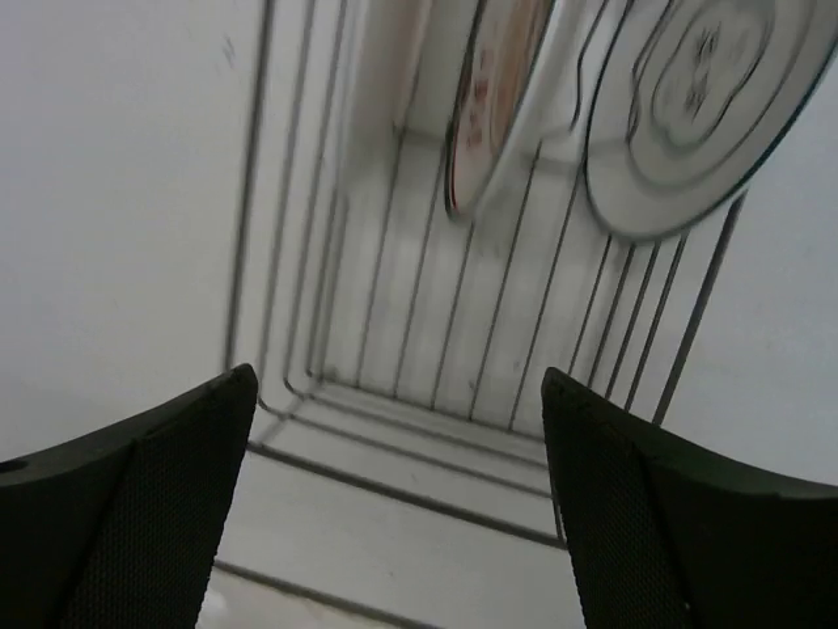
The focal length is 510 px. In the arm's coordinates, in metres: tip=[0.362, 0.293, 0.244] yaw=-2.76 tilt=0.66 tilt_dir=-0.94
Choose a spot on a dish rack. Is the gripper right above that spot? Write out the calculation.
Dish rack: pixel (414, 326)
Spot straight below the gripper: (473, 264)
Offset right in the image ≈ -0.044 m
Offset up in the image ≈ -0.050 m
Image right, in the arm's axes = (cos(yaw), sin(yaw)) = (cos(-2.76), sin(-2.76)) = (-0.928, -0.372)
Image up, in the arm's axes = (-sin(yaw), cos(yaw)) = (0.372, -0.928)
Move = offset right × image right + offset up × image up = -0.044 × (-0.928, -0.372) + (-0.050) × (0.372, -0.928) = (0.022, 0.063) m
Goal = tip + move = (0.362, 0.293) + (0.022, 0.063) = (0.384, 0.356) m
Distance to move = √(0.022² + 0.063²) = 0.067 m
Lined up (within 0.02 m)? 0.067 ≥ 0.02, so no
